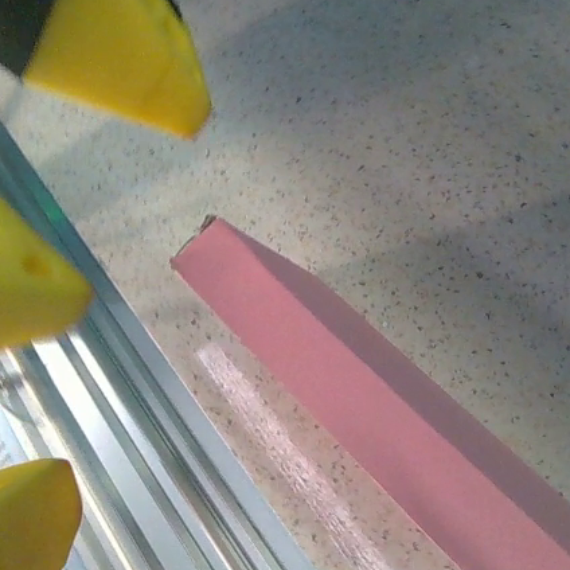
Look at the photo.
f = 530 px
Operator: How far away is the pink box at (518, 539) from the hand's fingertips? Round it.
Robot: It's 10 centimeters.
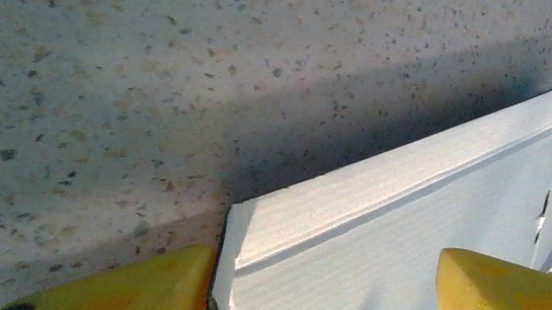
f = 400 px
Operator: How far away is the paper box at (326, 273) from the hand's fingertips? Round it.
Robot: It's 6 centimeters.
